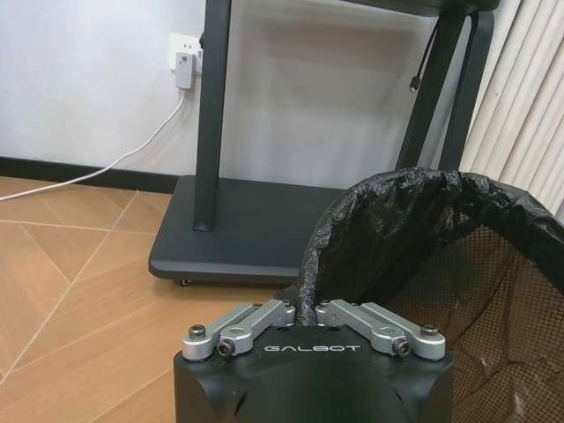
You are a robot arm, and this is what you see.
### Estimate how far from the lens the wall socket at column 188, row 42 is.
87.0 cm, roughly.

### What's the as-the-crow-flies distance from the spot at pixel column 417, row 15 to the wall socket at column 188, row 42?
It's about 57.2 cm.

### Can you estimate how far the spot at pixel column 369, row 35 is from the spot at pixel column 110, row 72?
About 68.1 cm apart.

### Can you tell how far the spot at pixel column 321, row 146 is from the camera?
I'd say 102.5 cm.

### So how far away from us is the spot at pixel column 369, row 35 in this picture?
Roughly 89.4 cm.

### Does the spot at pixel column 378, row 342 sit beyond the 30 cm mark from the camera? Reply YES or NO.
NO

